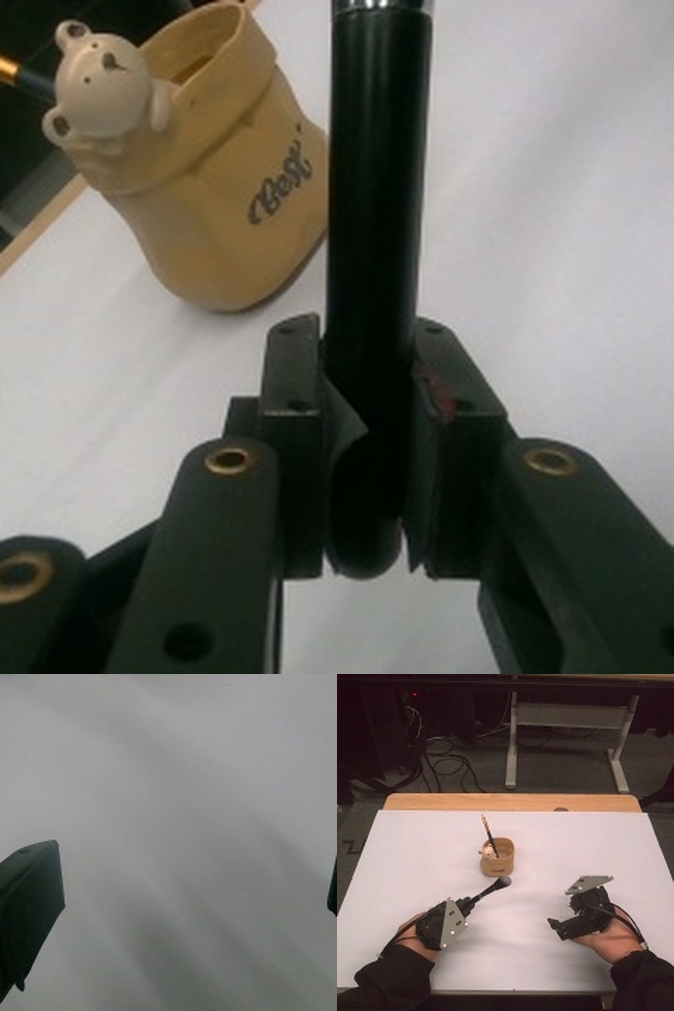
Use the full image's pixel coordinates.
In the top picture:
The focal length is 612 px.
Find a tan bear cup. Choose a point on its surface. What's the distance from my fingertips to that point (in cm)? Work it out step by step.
Where the fingertips would meet: at (347, 379), depth: about 11.4 cm
Tan bear cup: at (226, 184), depth: about 19.4 cm
Ahead = object depth - fingertip depth = 19.4 - 11.4 = 8.0 cm
Right of the fingertips: about -3.2 cm
Down from the fingertips: about -5.7 cm
Straight-line distance = sqrt(ahead^2 + right^2 + down^2) = sqrt(8.0^2 + (-3.2)^2 + (-5.7)^2) = 10.3 cm
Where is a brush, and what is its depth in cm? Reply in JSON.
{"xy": [380, 211], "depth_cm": 8.3}
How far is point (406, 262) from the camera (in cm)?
8.6
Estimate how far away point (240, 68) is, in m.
0.187
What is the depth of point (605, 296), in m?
0.156
